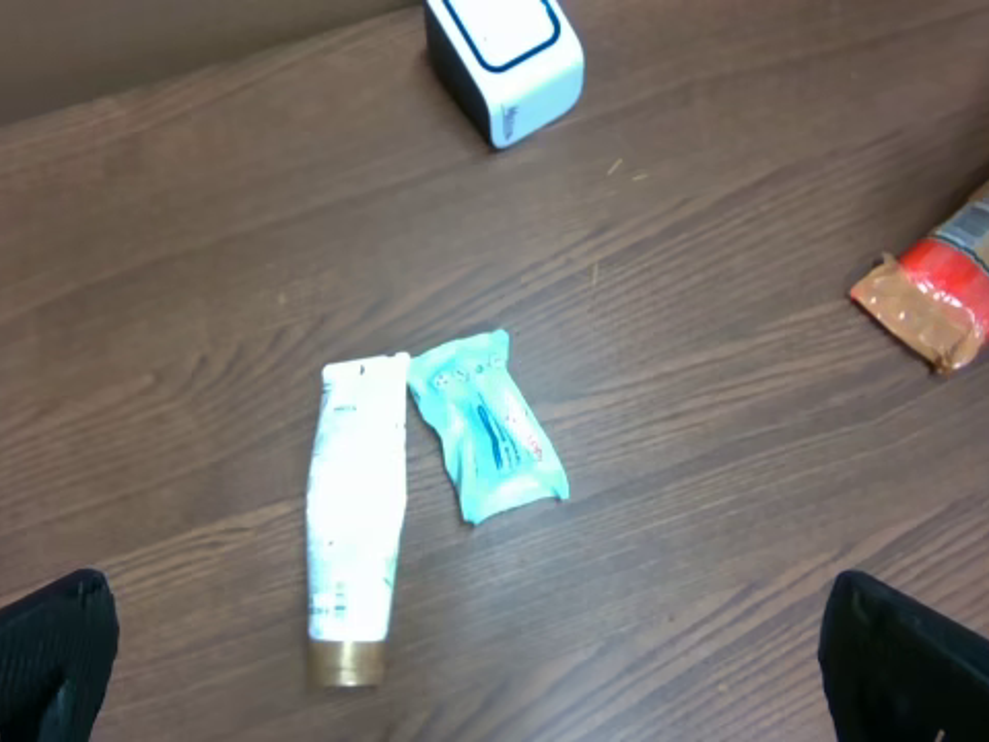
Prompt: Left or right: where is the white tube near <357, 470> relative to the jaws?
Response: left

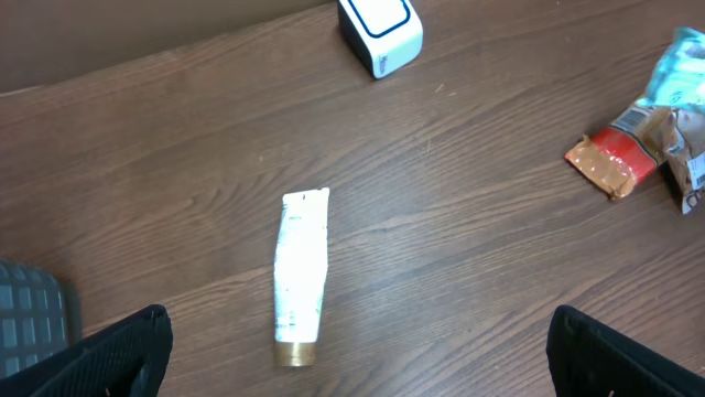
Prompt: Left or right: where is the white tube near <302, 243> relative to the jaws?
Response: left

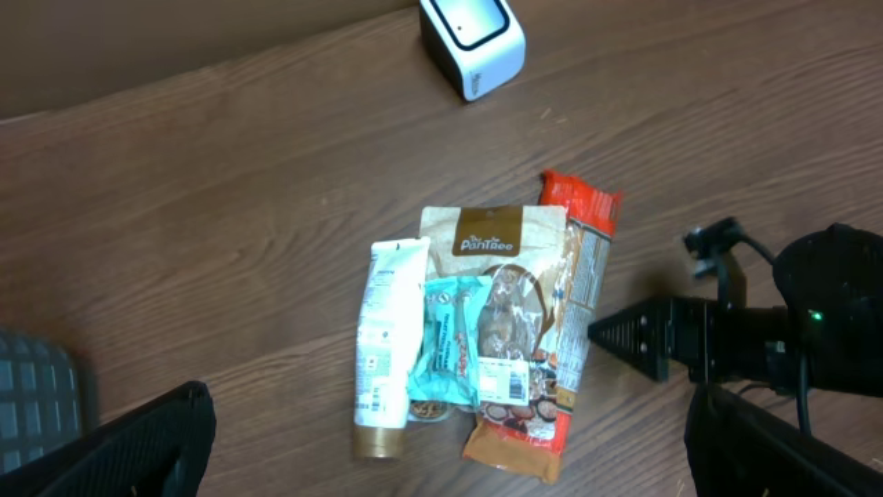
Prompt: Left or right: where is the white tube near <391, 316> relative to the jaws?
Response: left

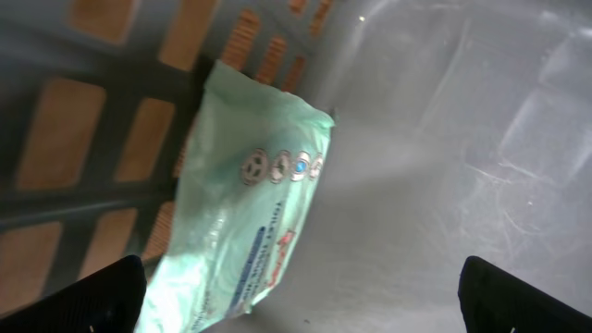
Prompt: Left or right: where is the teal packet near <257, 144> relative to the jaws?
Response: left

